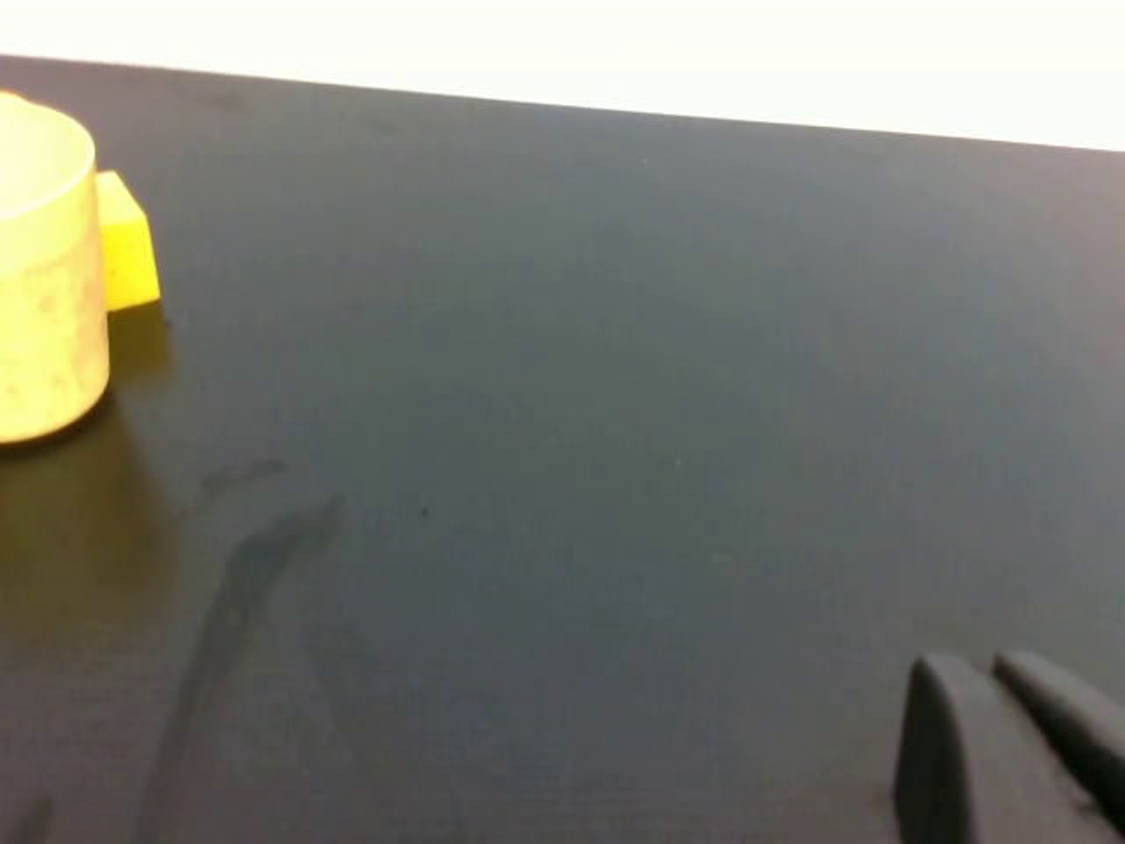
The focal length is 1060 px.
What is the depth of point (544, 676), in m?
0.295
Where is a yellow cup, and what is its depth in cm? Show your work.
Pixel: (44, 291)
Edge pixels: (54, 111), (54, 433)
Span in the image = 433 - 111 = 322 px
Actual span ≈ 10.3 cm
Distance = focal length · actual span / span in the image = 1060 · 10.3 / 322 = 33.9 cm
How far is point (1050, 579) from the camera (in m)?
0.343
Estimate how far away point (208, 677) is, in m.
0.284
